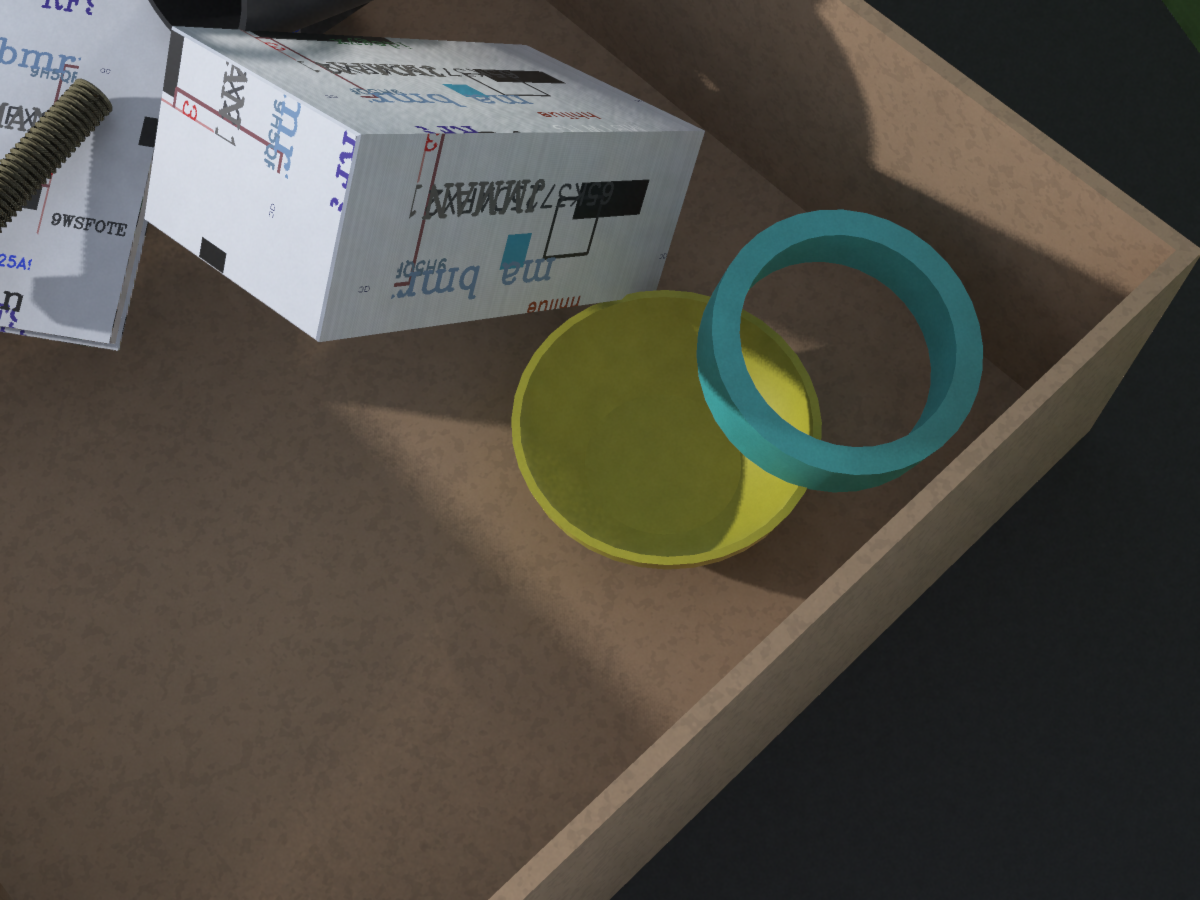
How far off is the spot at pixel <1116, 283> from whoever took this picture? 0.490 metres
How far off is the box at <411, 177> from whoever took this picture? 0.436 metres
How far off is the spot at pixel <77, 605> from whoever took this picture? 0.531 metres
How far off is the spot at pixel <1116, 175> from whoever took this picture? 0.619 metres
How far off is the bowl at <652, 434> from whoever took this picture? 0.557 metres
